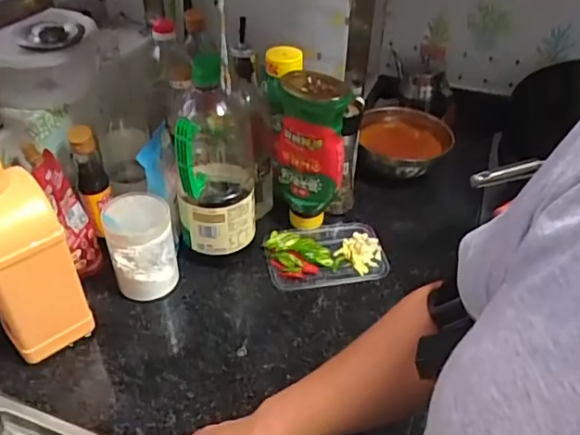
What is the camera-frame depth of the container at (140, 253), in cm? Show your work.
Opposite edges: (132, 192), (149, 301)
True size parallel to the image plane: about 14.5 cm
Apparent size = sqrt((149 - 132)^2 + (301 - 192)^2) = 110 px
Focal length: about 550 px
Distance = focal length * true size / apparent size = 550 * 14.5 / 110 = 72.5 cm
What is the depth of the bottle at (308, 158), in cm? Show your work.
Opposite edges: (317, 72), (303, 228)
True size parallel to the image plane: about 22.5 cm
Apparent size = sqrt((317 - 303)^2 + (228 - 72)^2) = 157 px
Distance = focal length * true size / apparent size = 550 * 22.5 / 157 = 78.8 cm
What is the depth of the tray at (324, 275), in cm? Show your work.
Opposite edges: (267, 268), (385, 251)
True size parallel to the image plane: about 17.4 cm
Apparent size = sqrt((385 - 267)^2 + (268 - 251)^2) = 119 px
Distance = focal length * true size / apparent size = 550 * 17.4 / 119 = 80.4 cm
